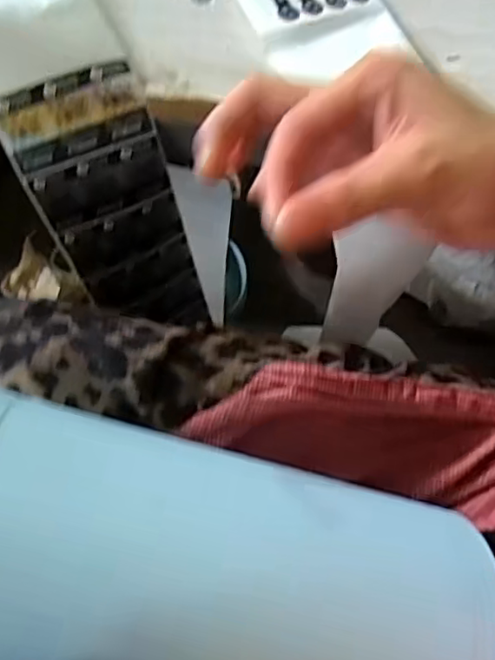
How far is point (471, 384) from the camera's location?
1.572ft

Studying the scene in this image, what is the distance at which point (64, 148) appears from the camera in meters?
0.422

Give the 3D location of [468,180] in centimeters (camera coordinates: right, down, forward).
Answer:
(8.4, -5.7, 25.1)

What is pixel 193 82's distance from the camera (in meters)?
0.426

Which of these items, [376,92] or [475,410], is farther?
[475,410]

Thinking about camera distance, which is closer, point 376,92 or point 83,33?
point 376,92

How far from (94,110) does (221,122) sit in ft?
0.613

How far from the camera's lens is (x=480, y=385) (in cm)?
48.1

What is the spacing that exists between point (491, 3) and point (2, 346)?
0.429 metres

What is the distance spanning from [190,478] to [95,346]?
0.110 metres

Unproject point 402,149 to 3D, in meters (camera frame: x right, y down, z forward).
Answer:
(0.059, -0.069, 0.248)

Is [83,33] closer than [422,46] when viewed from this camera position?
Yes

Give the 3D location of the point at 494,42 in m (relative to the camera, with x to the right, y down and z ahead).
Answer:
(0.174, -0.204, 0.468)

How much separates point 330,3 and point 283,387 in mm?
278

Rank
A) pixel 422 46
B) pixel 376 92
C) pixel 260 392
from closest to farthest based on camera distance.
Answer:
pixel 376 92 < pixel 260 392 < pixel 422 46

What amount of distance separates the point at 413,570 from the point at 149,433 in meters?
0.150

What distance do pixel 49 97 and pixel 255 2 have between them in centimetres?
16.0

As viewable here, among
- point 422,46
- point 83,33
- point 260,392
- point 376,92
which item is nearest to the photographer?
point 376,92

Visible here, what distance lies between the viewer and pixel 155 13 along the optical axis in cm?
44.9

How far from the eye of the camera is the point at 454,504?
0.399 m

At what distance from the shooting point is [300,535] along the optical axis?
0.301m

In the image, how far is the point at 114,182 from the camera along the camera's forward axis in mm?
455

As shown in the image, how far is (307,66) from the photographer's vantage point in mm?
456
